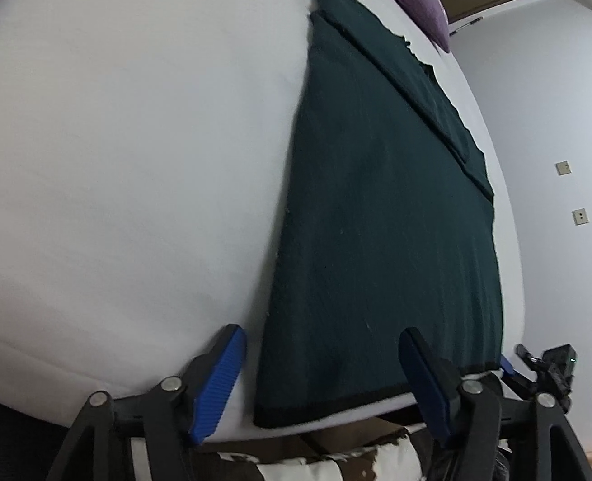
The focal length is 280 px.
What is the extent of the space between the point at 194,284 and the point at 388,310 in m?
0.128

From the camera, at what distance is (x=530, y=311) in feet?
3.418

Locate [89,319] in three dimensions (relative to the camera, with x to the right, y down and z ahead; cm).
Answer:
(-7.5, 2.6, 7.6)

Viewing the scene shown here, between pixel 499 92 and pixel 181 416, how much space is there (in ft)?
7.774

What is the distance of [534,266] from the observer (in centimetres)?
108.4

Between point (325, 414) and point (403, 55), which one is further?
point (403, 55)

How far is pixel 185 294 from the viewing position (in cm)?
10.3

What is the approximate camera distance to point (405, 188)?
228 mm

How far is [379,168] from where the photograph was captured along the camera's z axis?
20.7 cm

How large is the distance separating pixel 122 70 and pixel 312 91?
0.129m

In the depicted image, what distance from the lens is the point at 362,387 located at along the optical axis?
0.146 metres

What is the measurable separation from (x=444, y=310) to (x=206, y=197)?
23.1 centimetres

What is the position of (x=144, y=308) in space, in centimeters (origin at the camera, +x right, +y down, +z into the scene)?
(-5.7, 2.4, 9.1)

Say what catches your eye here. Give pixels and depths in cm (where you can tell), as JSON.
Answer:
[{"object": "white bed", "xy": [119, 171], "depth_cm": 9.4}, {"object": "dark green knitted garment", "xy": [381, 225], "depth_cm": 19.1}, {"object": "purple cushion", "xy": [417, 3]}]

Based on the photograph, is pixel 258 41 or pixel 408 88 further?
pixel 408 88

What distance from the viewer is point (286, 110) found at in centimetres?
16.4

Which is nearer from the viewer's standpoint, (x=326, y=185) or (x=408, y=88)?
(x=326, y=185)

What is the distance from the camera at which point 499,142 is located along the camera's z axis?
140.7 centimetres
